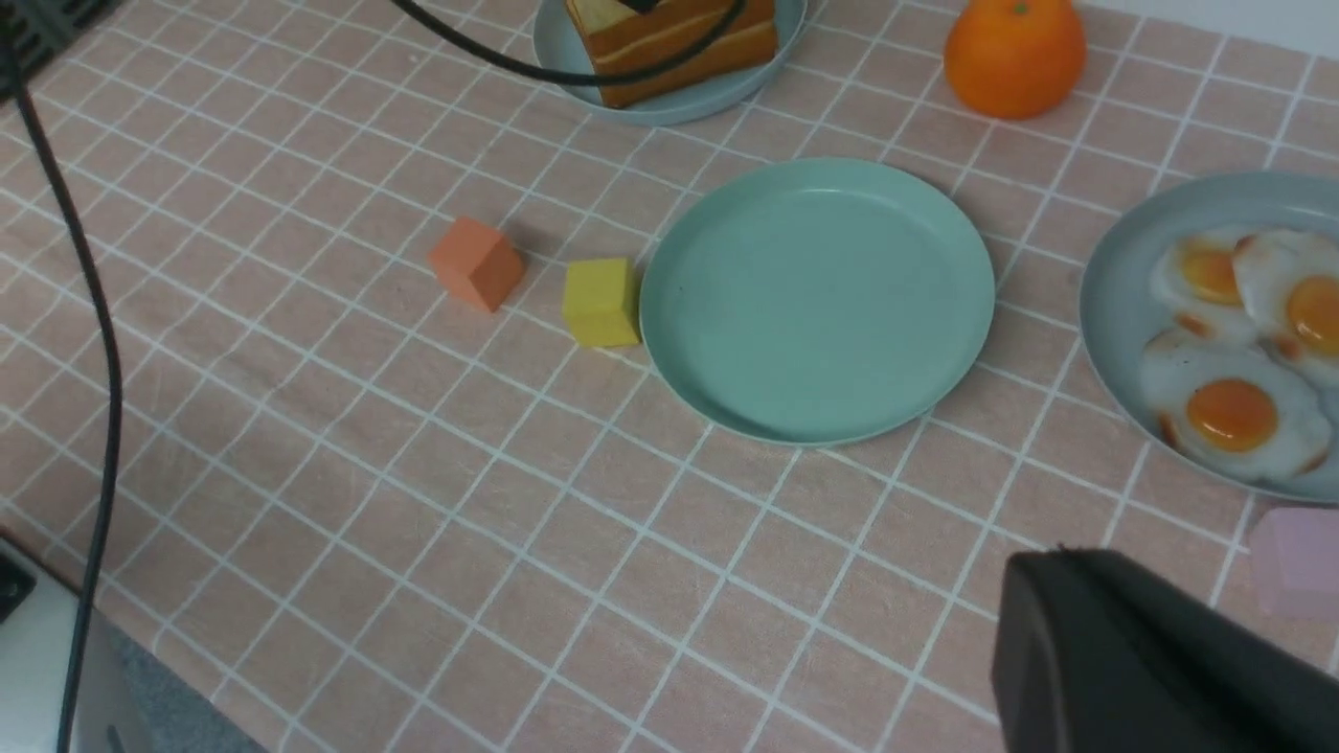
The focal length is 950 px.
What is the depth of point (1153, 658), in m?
0.089
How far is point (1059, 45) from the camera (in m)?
0.524
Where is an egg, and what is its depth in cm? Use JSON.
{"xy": [1243, 421], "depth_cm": 43.9}
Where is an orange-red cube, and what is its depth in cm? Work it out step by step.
Pixel: (476, 263)
Edge pixels: (444, 238), (509, 290)
Span in the image = sqrt((509 - 444)^2 + (290 - 238)^2) = 83 px
Real span: about 4.7 cm
Depth = focal length * real span / span in the image = 950 * 4.7 / 83 = 53.8 cm
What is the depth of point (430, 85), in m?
0.677
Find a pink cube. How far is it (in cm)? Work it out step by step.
Pixel: (1294, 537)
Edge pixels: (1294, 507), (1294, 616)
Span in the image = 616 - 507 = 109 px
Real span: about 4.5 cm
Depth = focal length * real span / span in the image = 950 * 4.5 / 109 = 39.2 cm
